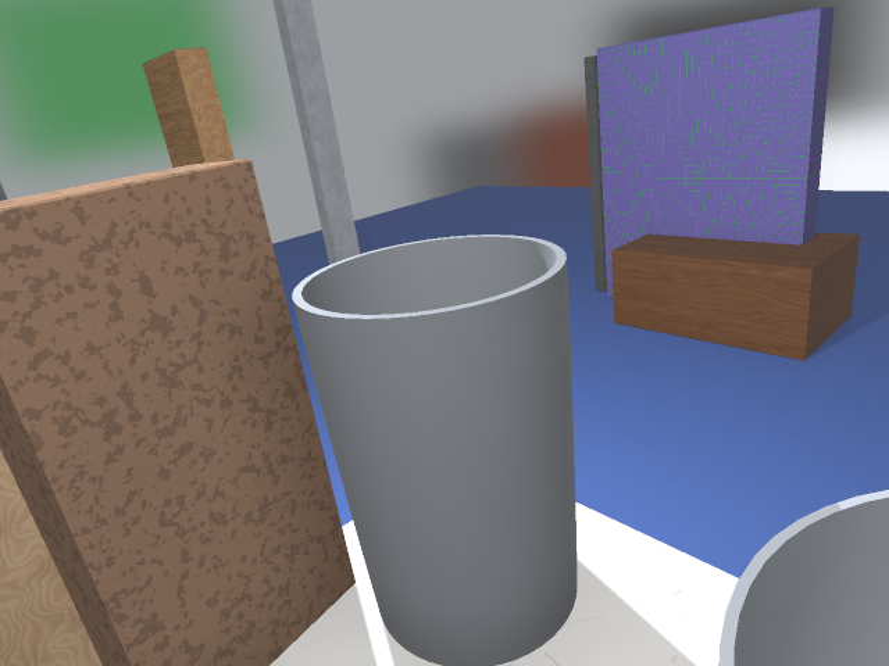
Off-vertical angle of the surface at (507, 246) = 1°
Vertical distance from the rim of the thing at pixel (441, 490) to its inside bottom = 148 millimeters
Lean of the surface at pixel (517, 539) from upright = 2°
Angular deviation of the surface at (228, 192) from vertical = 0°
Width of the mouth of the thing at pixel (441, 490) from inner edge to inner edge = 98 millimeters
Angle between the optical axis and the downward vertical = 69°
